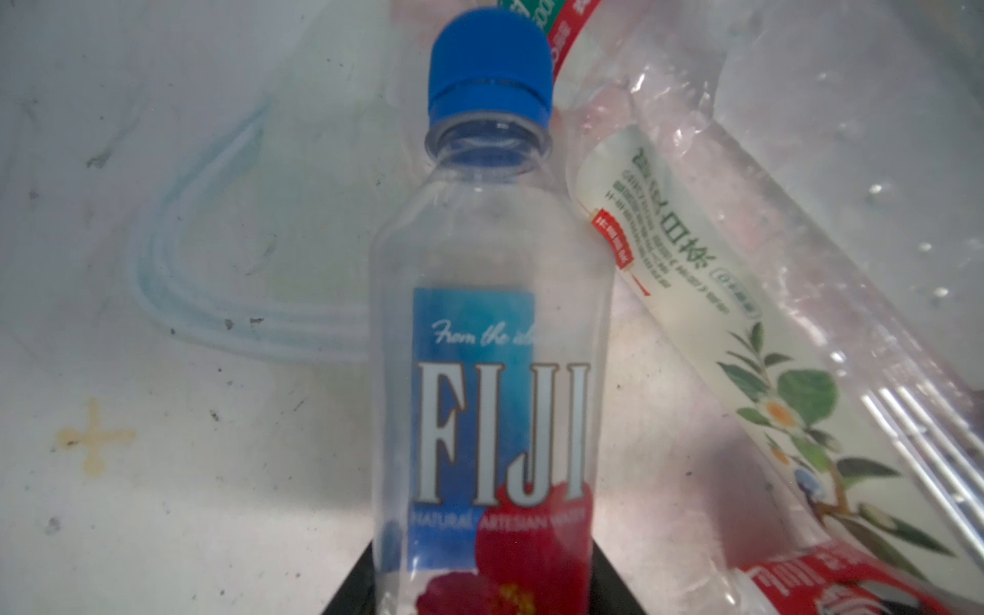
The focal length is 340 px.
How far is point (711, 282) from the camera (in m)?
0.078
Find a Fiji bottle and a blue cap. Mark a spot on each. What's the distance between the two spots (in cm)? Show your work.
Fiji bottle: at (452, 436), depth ≈ 6.1 cm
Blue cap: at (490, 56), depth ≈ 7.3 cm
Gap in the image plane ≈ 7.3 cm
Depth gap = 7.3 - 6.1 = 1.2 cm
Total distance = sqrt(gap in the image plane^2 + depth gap^2) = sqrt(7.3^2 + 1.2^2) = 7.4 cm
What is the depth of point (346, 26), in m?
0.119
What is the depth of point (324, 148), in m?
0.119
